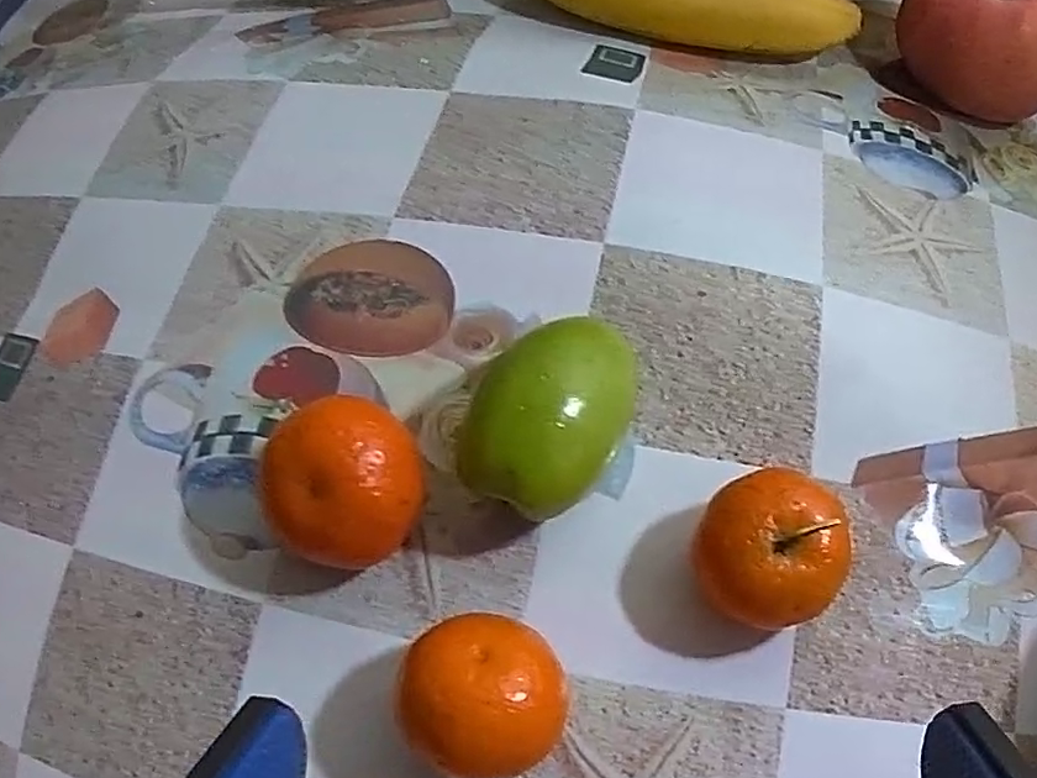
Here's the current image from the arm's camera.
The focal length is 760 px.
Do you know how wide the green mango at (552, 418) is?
approximately 3.5 cm

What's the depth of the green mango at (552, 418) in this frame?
approximately 16.6 cm

